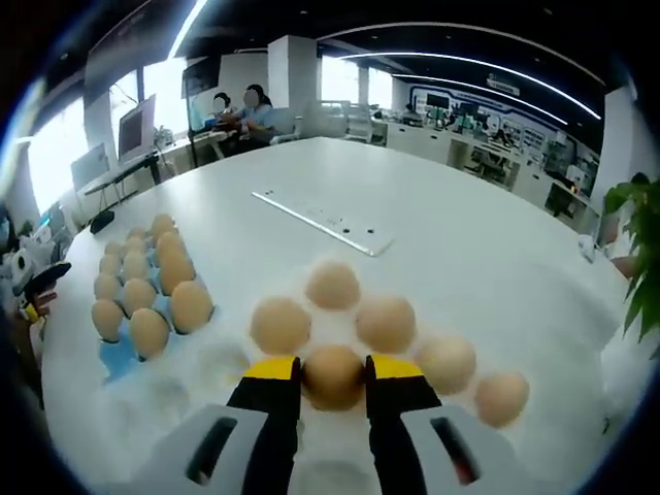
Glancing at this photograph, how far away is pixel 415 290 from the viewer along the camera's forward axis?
0.217m

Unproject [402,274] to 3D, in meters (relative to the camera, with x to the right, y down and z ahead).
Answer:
(0.078, 0.022, 0.235)

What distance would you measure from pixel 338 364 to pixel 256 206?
326mm

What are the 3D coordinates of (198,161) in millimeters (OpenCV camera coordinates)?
(-1374, -954, 1760)

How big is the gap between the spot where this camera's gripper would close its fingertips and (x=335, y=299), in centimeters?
3.5

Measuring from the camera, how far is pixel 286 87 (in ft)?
10.298

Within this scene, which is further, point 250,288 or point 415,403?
point 250,288

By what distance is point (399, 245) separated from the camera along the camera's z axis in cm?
27.6

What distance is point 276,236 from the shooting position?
29.0cm

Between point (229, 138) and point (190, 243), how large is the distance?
7.277 ft

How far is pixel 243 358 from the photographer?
118 mm

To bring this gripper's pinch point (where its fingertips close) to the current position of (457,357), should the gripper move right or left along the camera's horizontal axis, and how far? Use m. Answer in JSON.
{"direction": "right", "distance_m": 0.061}

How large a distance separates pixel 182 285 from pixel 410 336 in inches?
6.95

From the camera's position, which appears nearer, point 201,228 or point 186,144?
point 201,228

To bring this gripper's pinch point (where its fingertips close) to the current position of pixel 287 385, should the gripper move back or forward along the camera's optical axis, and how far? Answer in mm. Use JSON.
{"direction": "back", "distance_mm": 49}

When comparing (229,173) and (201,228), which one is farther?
(229,173)

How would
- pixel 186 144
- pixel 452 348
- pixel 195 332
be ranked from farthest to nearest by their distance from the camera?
1. pixel 186 144
2. pixel 195 332
3. pixel 452 348

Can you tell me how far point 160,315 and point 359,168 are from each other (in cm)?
53.6

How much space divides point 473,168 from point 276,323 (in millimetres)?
3867

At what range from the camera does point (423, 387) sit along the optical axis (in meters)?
0.073

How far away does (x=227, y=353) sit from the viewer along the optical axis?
0.119m

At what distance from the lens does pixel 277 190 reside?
41.6cm

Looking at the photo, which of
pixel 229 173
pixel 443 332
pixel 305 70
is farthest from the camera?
pixel 305 70

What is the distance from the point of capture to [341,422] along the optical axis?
0.092m

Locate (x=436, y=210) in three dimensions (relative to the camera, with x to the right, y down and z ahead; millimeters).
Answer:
(191, -81, 364)

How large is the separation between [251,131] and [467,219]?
2243mm

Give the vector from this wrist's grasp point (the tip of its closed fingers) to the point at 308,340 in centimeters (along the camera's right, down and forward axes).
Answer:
(-2.7, 0.0, 0.4)
